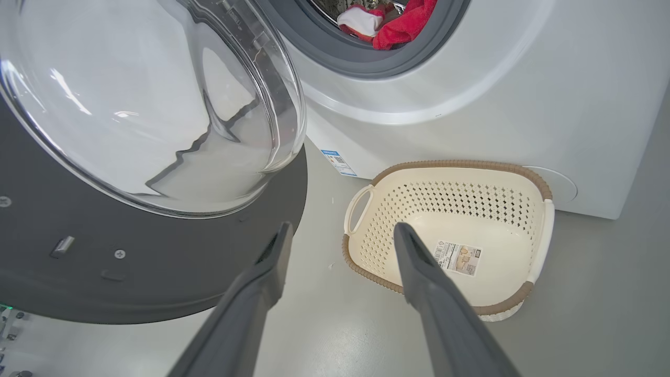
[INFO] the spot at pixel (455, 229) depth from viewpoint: 48.0 centimeters.
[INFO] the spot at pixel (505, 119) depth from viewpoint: 30.7 centimeters.
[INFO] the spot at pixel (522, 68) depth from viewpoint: 24.9 centimeters.
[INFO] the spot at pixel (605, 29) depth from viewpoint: 18.8 centimeters.
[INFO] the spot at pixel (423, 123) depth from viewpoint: 39.2 centimeters.
